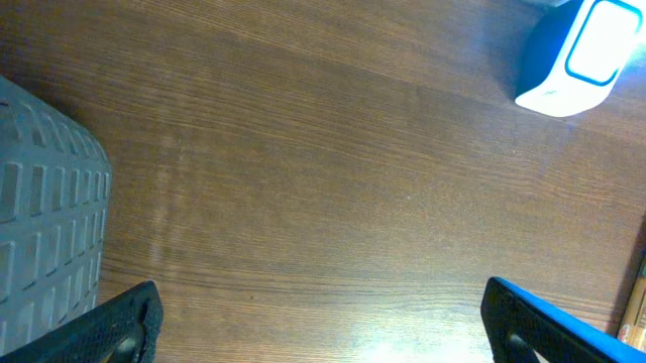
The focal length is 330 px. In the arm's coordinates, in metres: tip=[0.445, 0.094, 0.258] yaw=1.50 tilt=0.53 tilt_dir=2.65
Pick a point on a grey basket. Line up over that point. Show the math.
Grey basket: at (55, 165)
Going straight down, the gripper lands at: (265, 217)
Error right in the picture ≈ -0.130 m
Error up in the picture ≈ 0.043 m
Picture right, in the arm's axes = (cos(yaw), sin(yaw)) = (cos(1.50), sin(1.50)) = (0.071, 0.997)
Picture up, in the arm's axes = (-sin(yaw), cos(yaw)) = (-0.997, 0.071)
Move = error right × picture right + error up × picture up = -0.130 × (0.071, 0.997) + 0.043 × (-0.997, 0.071) = (-0.052, -0.127) m
New position = tip + move = (0.445, 0.094) + (-0.052, -0.127) = (0.393, -0.033) m
Distance to move = √((-0.052)² + (-0.127)²) = 0.137 m
Lined up to begin with (within 0.02 m)? 0.137 ≥ 0.02, so no
